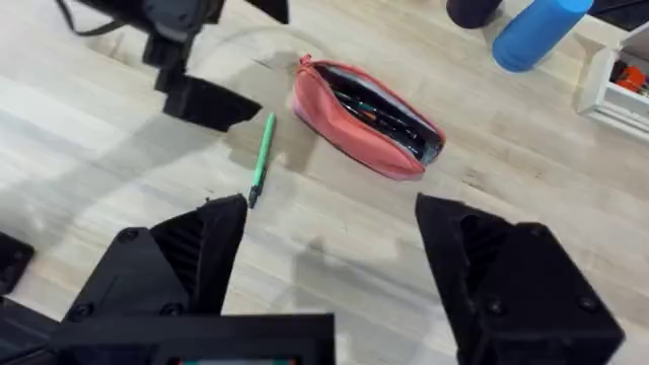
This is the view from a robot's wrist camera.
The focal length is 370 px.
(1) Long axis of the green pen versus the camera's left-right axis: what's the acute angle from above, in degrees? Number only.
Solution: 79
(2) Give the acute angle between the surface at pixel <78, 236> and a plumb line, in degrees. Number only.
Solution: 90
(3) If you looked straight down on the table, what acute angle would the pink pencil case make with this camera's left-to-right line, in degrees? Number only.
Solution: 37
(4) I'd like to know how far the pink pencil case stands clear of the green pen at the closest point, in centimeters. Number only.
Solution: 3.0
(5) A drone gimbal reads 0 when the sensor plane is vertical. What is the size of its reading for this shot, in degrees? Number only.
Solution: 80
